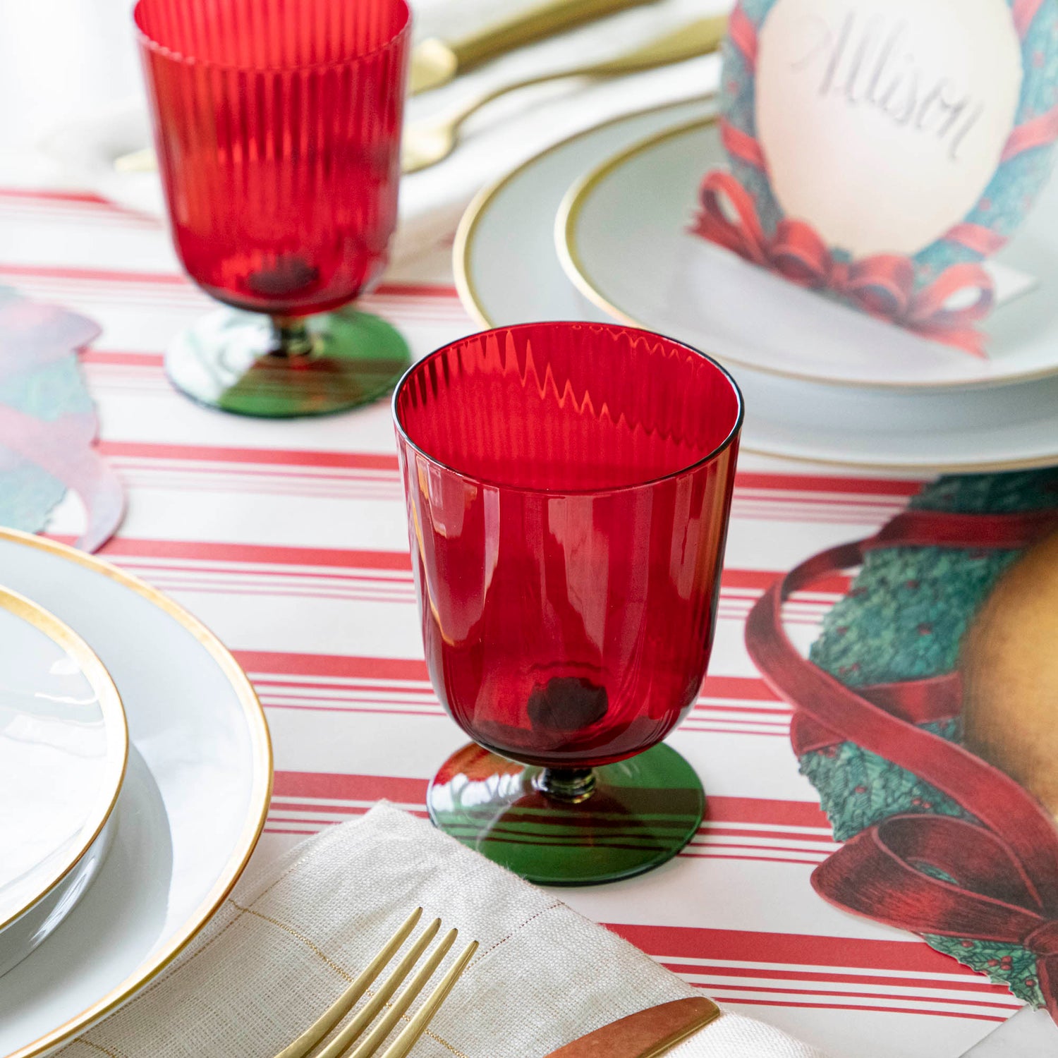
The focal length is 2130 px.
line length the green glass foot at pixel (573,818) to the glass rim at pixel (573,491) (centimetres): 11.1
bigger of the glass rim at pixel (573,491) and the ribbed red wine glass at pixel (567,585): ribbed red wine glass
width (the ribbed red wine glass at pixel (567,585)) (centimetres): 7.2
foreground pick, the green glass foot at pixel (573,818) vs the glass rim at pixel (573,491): glass rim
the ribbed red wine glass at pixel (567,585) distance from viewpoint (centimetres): 49.4
